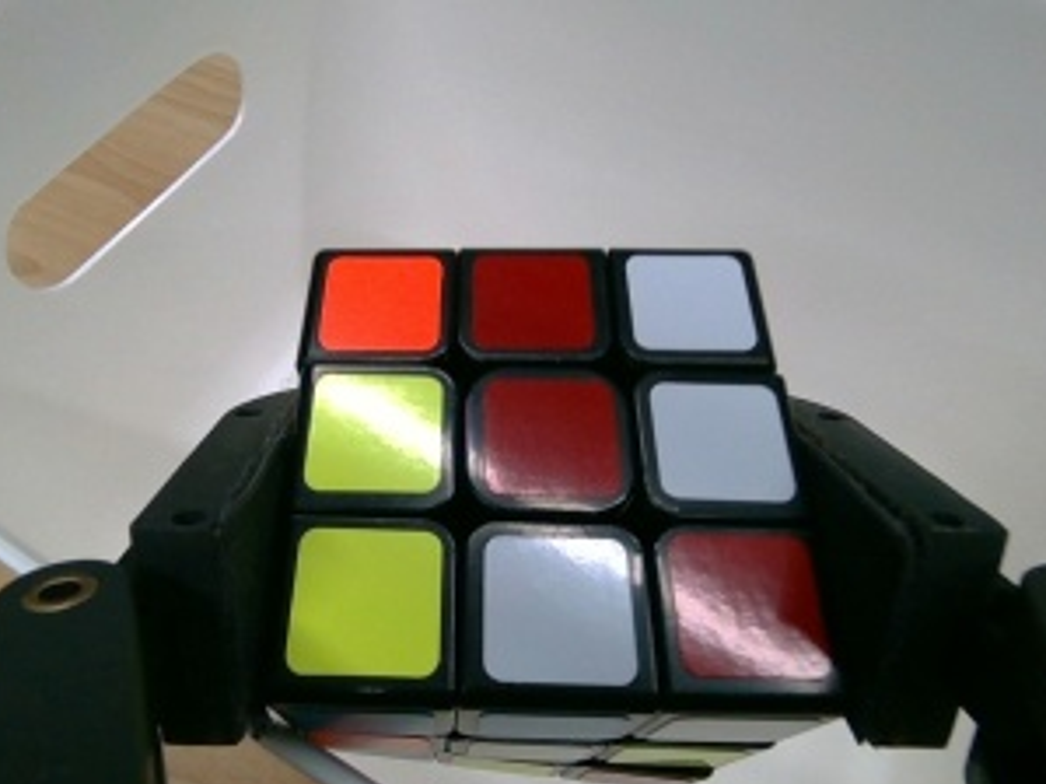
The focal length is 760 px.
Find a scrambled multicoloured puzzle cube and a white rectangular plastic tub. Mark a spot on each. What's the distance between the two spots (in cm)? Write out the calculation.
Scrambled multicoloured puzzle cube: pixel (554, 621), depth ≈ 7.9 cm
White rectangular plastic tub: pixel (946, 152), depth ≈ 17.2 cm
Gap across the image ≈ 13.0 cm
Depth gap = 17.2 - 7.9 = 9.3 cm
Distance = √(gap across the image² + depth gap²) = √(13.0² + 9.3²) = 16.0 cm
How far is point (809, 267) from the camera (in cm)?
21.1
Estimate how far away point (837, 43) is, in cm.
16.9
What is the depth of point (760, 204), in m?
0.206
